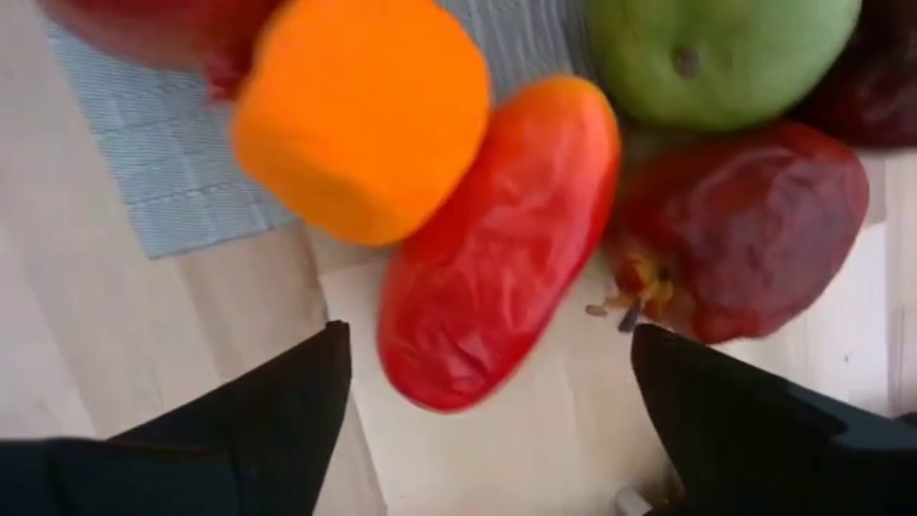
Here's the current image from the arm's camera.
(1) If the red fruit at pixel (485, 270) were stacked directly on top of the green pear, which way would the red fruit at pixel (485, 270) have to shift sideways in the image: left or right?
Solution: right
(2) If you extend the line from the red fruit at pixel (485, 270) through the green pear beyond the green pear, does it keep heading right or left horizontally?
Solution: right
